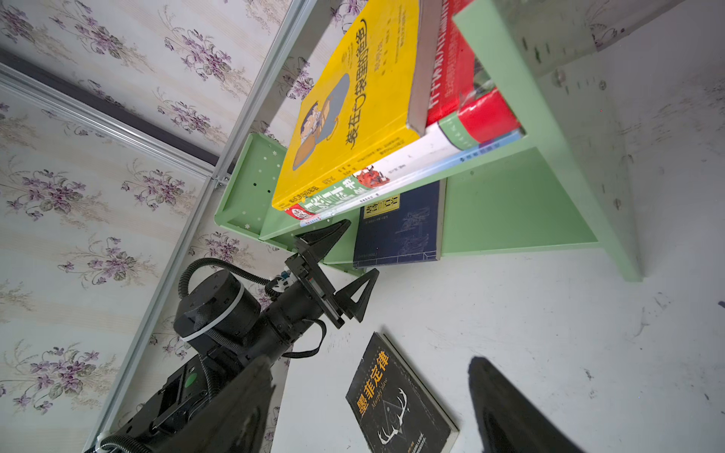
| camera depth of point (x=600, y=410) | 26.4cm |
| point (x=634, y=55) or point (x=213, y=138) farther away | point (x=213, y=138) |
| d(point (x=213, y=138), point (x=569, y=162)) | 91.2cm |
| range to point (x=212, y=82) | 62.7cm |
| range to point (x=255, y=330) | 32.1cm |
